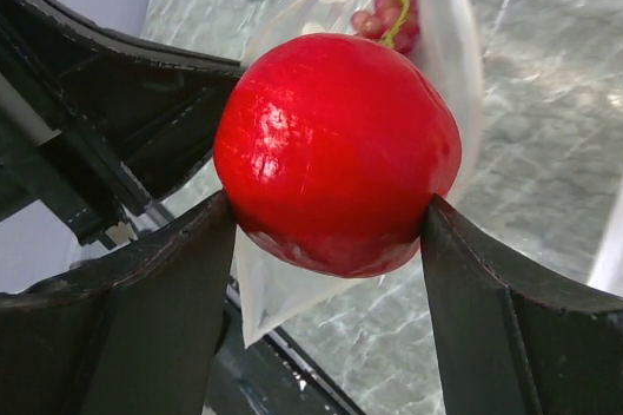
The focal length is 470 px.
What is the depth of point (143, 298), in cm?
8.1
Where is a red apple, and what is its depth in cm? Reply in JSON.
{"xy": [338, 142], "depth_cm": 12.2}
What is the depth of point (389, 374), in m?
0.388
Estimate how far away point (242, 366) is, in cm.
49.3
